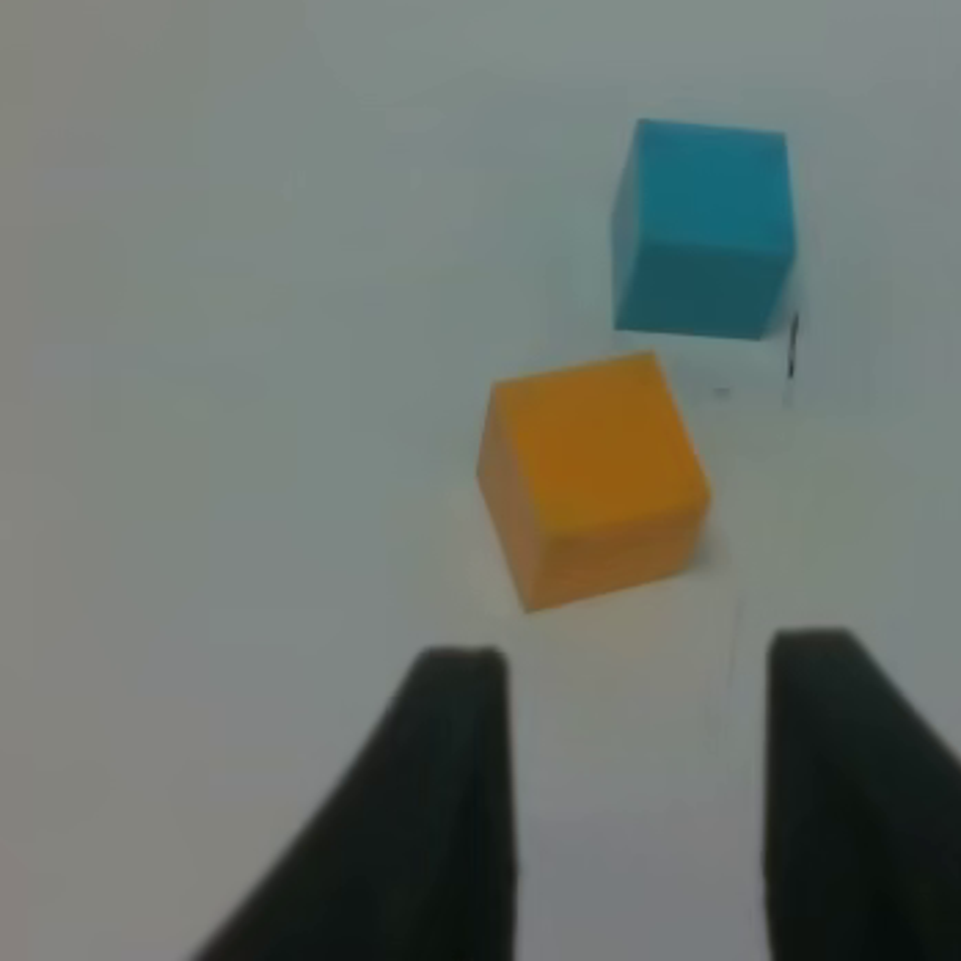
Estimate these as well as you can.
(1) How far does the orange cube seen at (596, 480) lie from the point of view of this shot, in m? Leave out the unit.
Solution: 0.367
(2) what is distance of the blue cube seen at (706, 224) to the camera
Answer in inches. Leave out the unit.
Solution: 16.4
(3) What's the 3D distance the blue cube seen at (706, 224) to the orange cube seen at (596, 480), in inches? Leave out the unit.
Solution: 3.2
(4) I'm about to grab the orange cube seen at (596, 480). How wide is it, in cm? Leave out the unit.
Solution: 5.1
